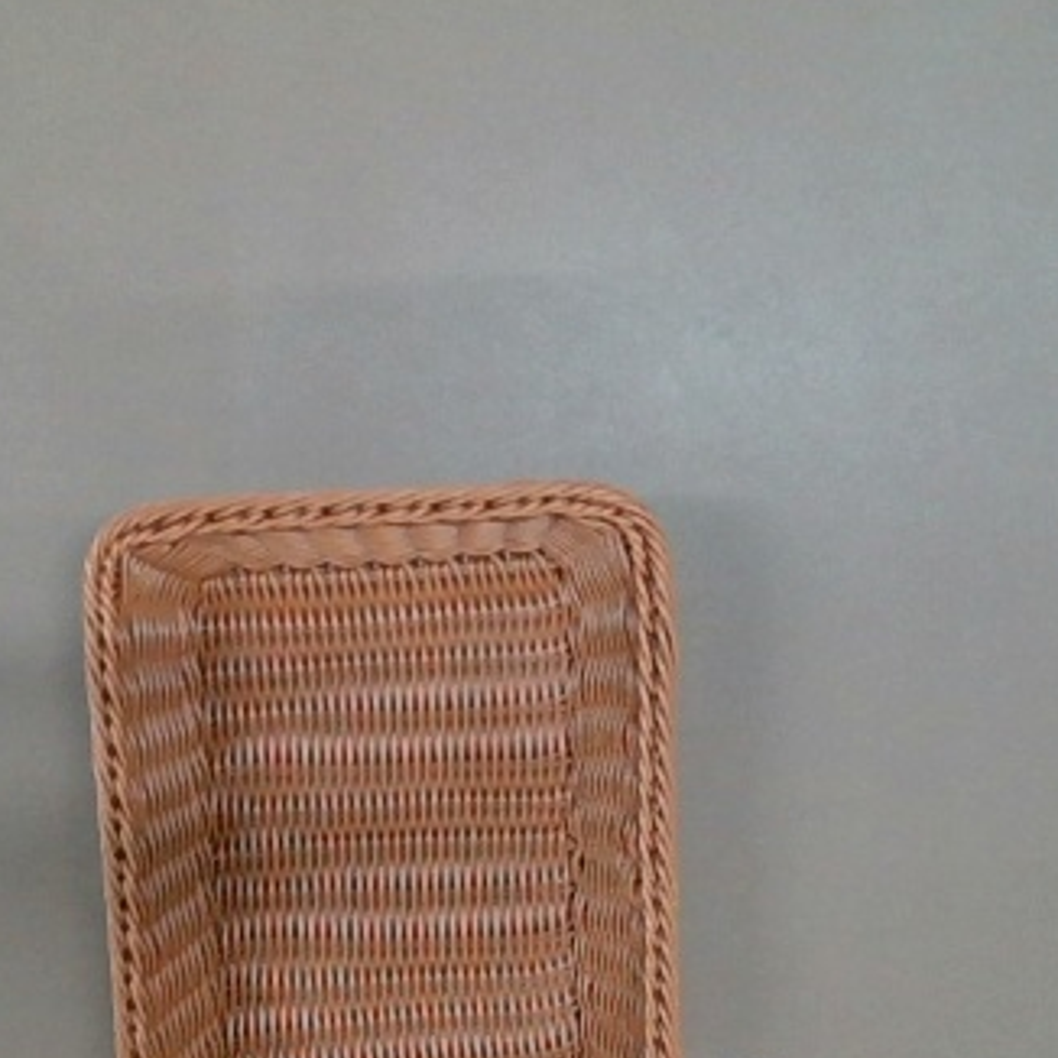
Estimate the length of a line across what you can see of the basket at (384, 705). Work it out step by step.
True size ≈ 24.0 cm
Edges: (110, 886), (674, 863)
Apparent size = √((674 - 110)² + (886 - 863)²) = 564 px
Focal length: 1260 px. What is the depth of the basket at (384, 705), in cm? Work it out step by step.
Distance from the camera = focal length · true size / apparent size = 1260 · 24.0 / 564 = 53.6 cm
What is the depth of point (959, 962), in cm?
59.0
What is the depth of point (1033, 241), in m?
0.549
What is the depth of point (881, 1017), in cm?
59.5
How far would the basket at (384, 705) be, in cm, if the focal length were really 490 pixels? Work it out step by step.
Distance from the camera = focal length · true size / apparent size = 490 · 24.0 / 564 = 20.9 cm
